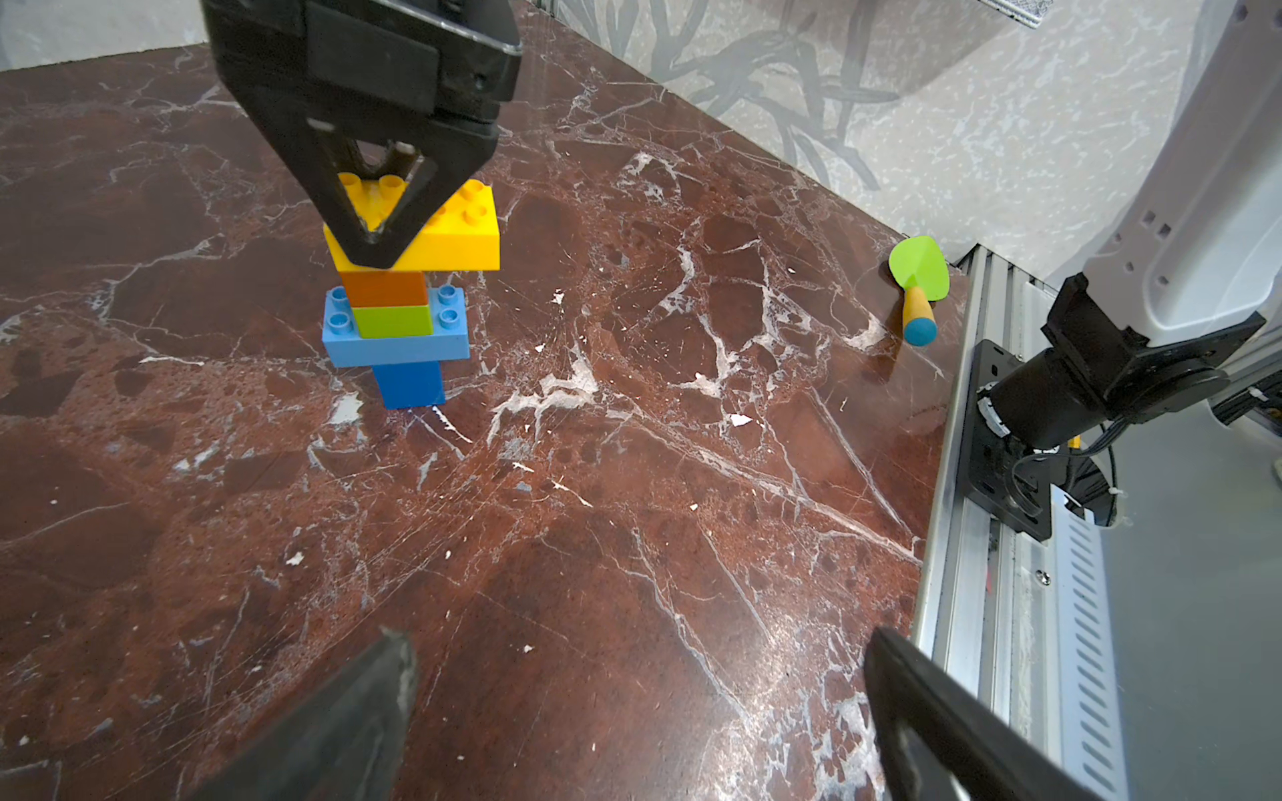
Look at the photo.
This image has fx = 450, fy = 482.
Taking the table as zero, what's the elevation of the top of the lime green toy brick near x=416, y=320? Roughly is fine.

8 cm

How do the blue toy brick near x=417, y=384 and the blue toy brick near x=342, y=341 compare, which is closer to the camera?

The blue toy brick near x=342, y=341

